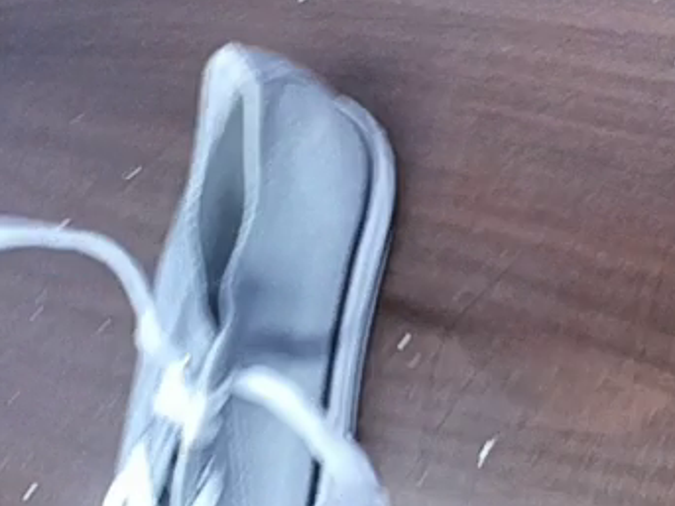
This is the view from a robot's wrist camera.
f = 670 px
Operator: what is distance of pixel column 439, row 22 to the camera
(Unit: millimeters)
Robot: I'd say 260 mm.
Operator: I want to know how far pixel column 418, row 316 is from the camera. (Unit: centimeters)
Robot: The depth is 23.9 cm.
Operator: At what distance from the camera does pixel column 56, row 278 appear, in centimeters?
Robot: Its depth is about 30.6 cm.
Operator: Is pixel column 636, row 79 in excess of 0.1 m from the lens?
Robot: yes
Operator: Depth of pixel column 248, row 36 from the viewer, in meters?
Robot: About 0.293 m.
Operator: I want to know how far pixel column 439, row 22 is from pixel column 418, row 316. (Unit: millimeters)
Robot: About 119 mm apart.
